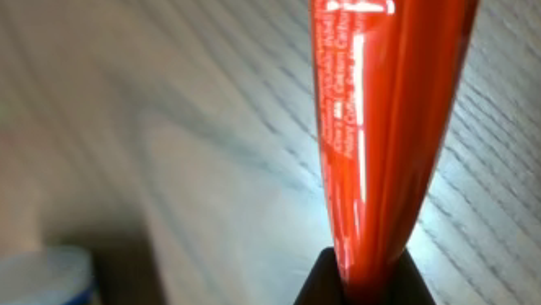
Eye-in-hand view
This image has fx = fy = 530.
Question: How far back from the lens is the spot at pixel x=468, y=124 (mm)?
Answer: 146 millimetres

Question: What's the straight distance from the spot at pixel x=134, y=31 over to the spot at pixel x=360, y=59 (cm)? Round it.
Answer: 17 centimetres

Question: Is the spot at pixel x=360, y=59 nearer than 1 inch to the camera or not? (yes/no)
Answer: No

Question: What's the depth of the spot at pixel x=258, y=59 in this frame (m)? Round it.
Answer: 0.18 metres

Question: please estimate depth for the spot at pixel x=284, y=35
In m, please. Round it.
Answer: 0.17 metres

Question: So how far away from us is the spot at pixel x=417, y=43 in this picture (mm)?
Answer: 58 millimetres

